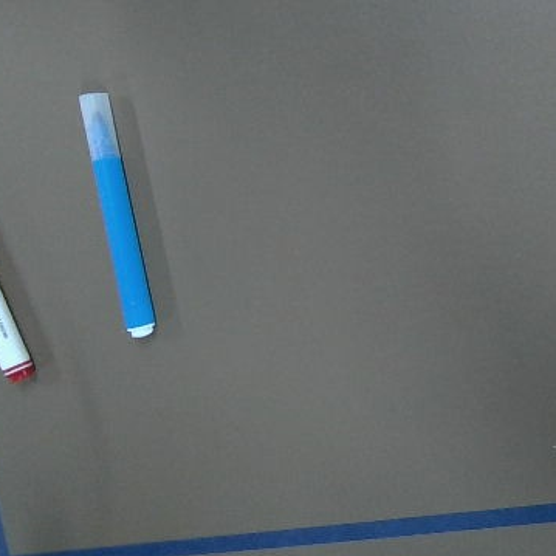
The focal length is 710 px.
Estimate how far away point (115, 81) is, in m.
0.389
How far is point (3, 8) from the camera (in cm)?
39.7
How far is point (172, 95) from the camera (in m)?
0.383
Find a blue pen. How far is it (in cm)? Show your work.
Pixel: (98, 112)
Edges: (93, 94), (143, 336)
Span in pixels = √((143 − 93)² + (336 − 94)²) = 247 px
Actual span ≈ 13.3 cm
Distance = focal length × actual span / span in pixels = 710 × 13.3 / 247 = 38.2 cm
